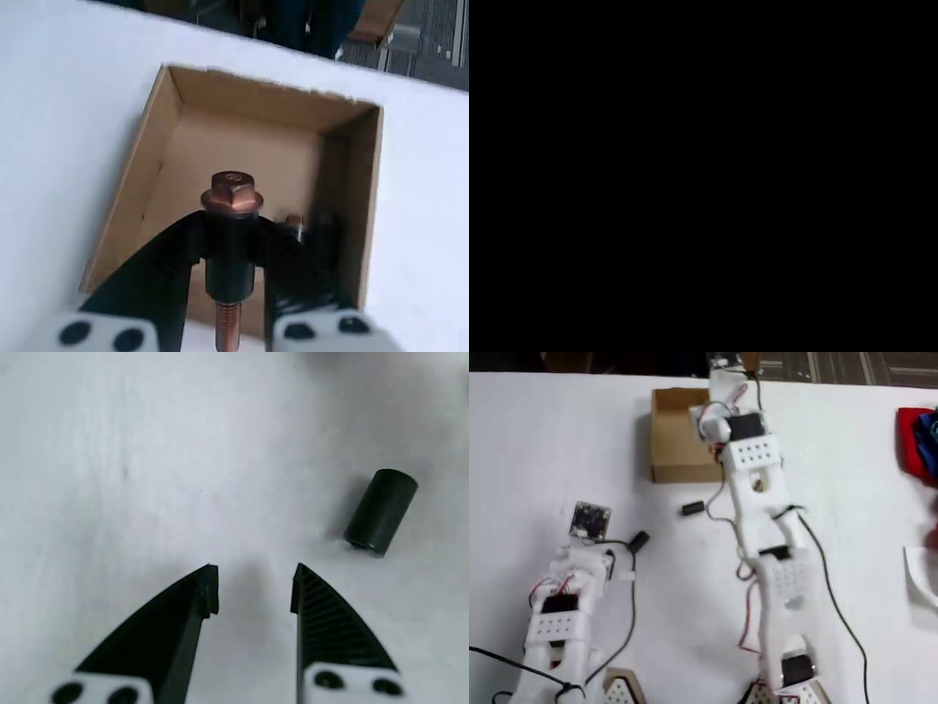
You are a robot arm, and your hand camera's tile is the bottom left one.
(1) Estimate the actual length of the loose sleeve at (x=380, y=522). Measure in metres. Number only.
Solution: 0.035
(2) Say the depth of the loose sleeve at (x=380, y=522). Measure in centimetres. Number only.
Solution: 13.3
